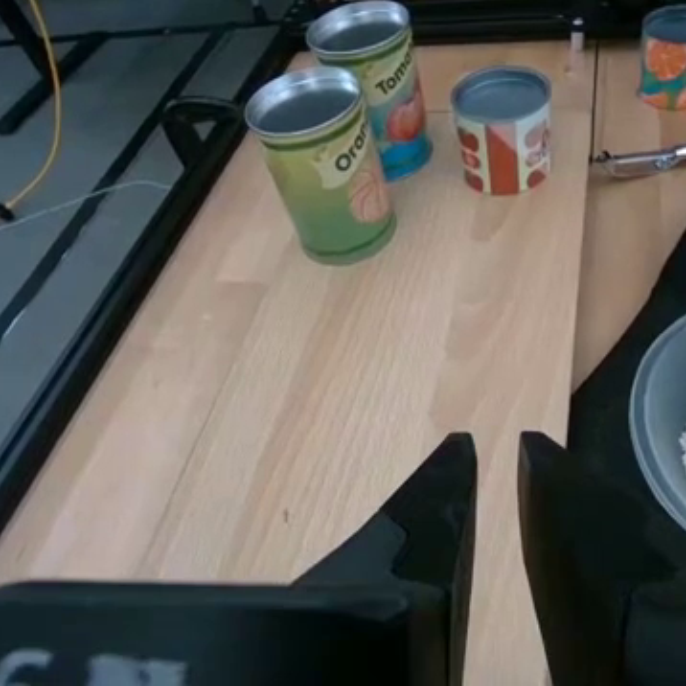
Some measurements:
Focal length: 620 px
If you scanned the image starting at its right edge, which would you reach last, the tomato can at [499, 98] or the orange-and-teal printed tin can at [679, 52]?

the tomato can

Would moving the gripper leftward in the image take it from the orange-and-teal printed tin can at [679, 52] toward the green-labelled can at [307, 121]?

yes

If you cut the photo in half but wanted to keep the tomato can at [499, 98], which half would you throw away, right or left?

left

